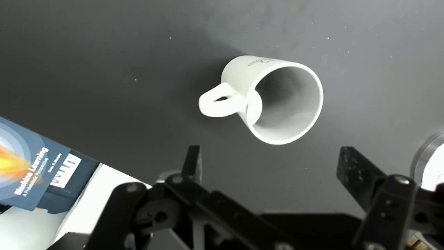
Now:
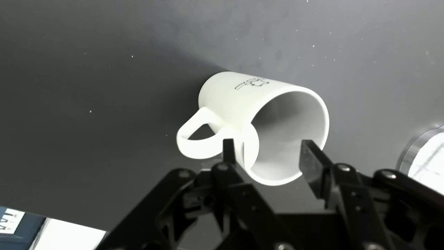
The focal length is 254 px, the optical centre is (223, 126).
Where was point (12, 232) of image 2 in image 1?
[63, 186]
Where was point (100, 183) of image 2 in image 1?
[138, 140]
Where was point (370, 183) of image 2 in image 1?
on the gripper
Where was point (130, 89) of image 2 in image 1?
[167, 64]
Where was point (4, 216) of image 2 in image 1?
[59, 172]
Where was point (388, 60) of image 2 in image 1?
[405, 56]
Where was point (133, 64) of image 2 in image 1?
[170, 44]
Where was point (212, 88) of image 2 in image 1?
[231, 66]
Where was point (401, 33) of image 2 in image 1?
[419, 31]
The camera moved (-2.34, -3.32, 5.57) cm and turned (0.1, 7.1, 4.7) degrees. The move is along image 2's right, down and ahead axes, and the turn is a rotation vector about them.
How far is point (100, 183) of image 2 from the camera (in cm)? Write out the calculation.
Same point in image 1: (138, 140)
Lens distortion: small
With the camera's turn undone = (138, 140) rotated by (-0.1, -7.1, -4.7) degrees = (103, 150)
Parallax in y = 150 − 183 = -33 px
Pixels from centre = 150 − 126 = 24 px
Depth = (focal length × move down − pixels from centre × move ahead) ÷ parallax = (254 × (-3.32) − 24 × 5.57) ÷ (-33) = (-843.28 − 133.68) ÷ (-33) = -976.96 ÷ (-33) = 29.6 cm
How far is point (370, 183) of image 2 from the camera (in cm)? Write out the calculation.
Same point in image 1: it moves with the camera, so can't triangulate
Depth ≈ 12.4 cm
